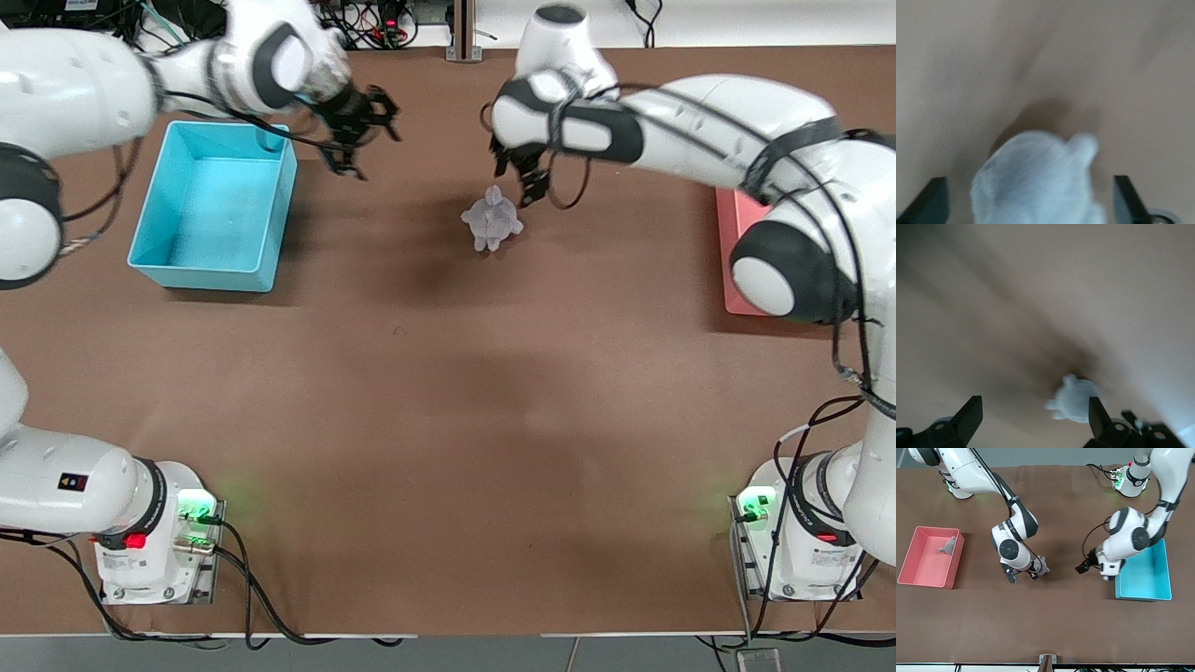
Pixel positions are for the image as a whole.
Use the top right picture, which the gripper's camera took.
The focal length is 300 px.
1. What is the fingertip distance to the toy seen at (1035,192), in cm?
1.0 cm.
